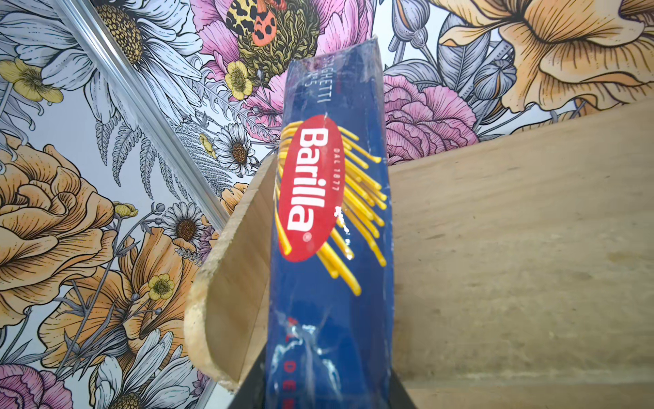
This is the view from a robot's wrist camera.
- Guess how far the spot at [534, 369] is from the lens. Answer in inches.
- Around 4.0 inches.
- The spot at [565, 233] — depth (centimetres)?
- Around 14.1 centimetres.
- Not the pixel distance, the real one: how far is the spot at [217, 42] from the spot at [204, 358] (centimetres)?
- Around 48.4 centimetres.
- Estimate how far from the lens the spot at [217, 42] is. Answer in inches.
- Around 16.3 inches.
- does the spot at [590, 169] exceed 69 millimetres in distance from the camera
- Yes.
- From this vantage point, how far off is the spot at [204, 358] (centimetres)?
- Around 12.4 centimetres.
